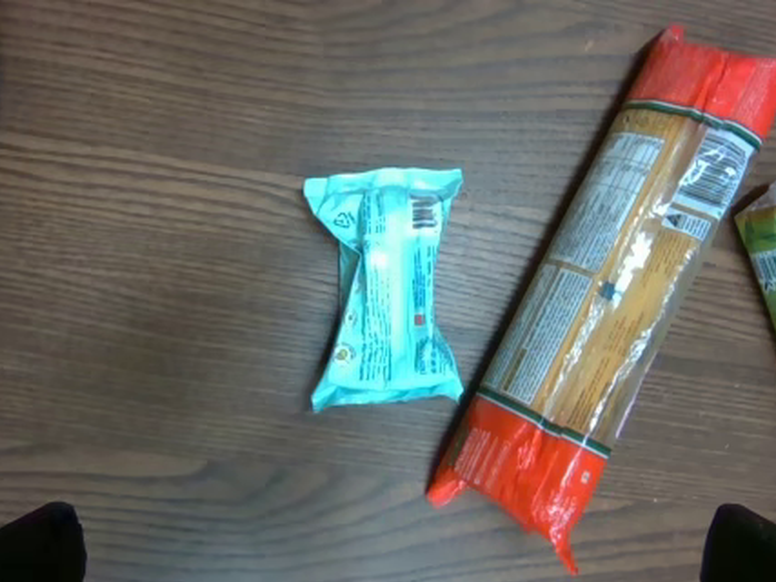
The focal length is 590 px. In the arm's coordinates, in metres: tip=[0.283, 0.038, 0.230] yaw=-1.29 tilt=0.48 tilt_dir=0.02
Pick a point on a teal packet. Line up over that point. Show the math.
Teal packet: at (384, 208)
Where the gripper would land: (329, 396)
Error right in the picture ≈ 0.027 m
Error up in the picture ≈ 0.096 m
Picture right, in the arm's axes = (cos(yaw), sin(yaw)) = (cos(-1.29), sin(-1.29)) = (0.277, -0.961)
Picture up, in the arm's axes = (-sin(yaw), cos(yaw)) = (0.961, 0.277)
Move = error right · picture right + error up · picture up = 0.027 · (0.277, -0.961) + 0.096 · (0.961, 0.277) = (0.100, 0.001) m
Target = tip + move = (0.283, 0.038) + (0.100, 0.001) = (0.383, 0.039) m
Distance to move = √(0.100² + 0.001²) = 0.100 m
Lined up already (within 0.02 m)? 0.100 ≥ 0.02, so no
